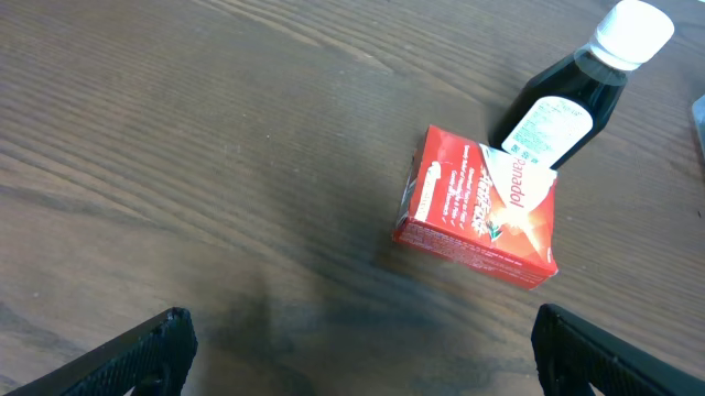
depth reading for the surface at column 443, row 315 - 19.6 centimeters.
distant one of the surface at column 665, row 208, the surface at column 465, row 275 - The surface at column 665, row 208.
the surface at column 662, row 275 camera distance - 23.6 centimeters.
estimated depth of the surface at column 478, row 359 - 18.8 centimeters.
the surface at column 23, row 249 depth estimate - 17.5 centimeters.
